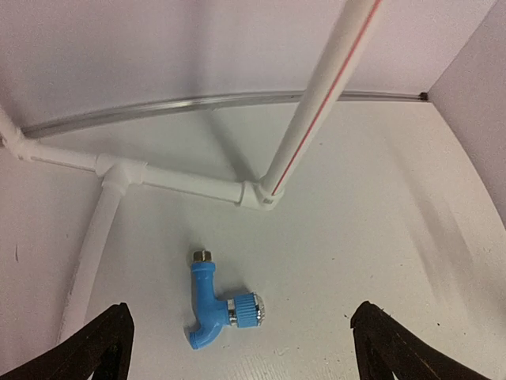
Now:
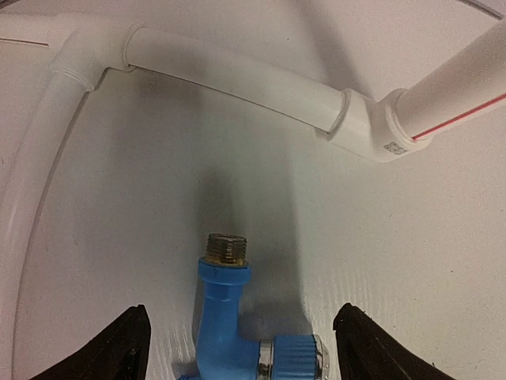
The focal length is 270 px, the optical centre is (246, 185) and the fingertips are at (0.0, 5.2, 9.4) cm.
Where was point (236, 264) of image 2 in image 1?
[208, 261]
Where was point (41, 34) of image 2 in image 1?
[91, 165]
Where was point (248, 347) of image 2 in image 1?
[221, 302]
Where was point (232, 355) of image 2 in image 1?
[214, 306]
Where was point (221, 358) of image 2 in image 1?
[209, 307]
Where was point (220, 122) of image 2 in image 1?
[190, 206]
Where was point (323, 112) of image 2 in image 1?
[234, 194]
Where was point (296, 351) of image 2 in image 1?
[244, 300]
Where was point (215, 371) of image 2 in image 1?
[208, 317]
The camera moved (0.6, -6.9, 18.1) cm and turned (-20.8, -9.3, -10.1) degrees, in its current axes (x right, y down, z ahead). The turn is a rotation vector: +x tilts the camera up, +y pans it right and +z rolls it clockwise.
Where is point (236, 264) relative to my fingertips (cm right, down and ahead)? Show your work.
Same point in image 1: (208, 261)
Lens distortion: small
Without the rotation = (208, 261) rotated by (20.8, 9.3, 10.1) degrees = (249, 157)
Shift in y = 157 - 264 = -107 px
Pixels from centre = 157 - 185 = -28 px
Depth = (focal length × move down - pixels from centre × move ahead) / shift = (270 × (-6.9) - (-28) × 18.1) / (-107) = (-1863 - (-506.8)) / (-107) = -1356.2 / (-107) = 12.7 cm
Right of the camera = (x - centre x) × depth / focal length = (236 - 246) × 12.7 / 270 = -0.5 cm
Down from the camera = (y - centre y) × depth / focal length = (264 - 185) × 12.7 / 270 = 3.7 cm
Offset = (right, down, depth) - fingertips = (-0.5, 3.7, 12.7) - (0.0, 5.2, 9.4) = (-0.5, -1.5, 3.3) cm
Between the fingers? no
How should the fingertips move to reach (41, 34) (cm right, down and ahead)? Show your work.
Same point in image 1: (91, 165)
Lens distortion: too large to triangulate
Estimated depth ≈ 13.8 cm
Right of the camera ≈ -15.3 cm
Down from the camera ≈ -11.2 cm
Offset = (right, down, depth) - fingertips = (-15.3, -11.2, 13.8) - (0.0, 5.2, 9.4) = (-15.3, -16.4, 4.4) cm
Between the fingers? no
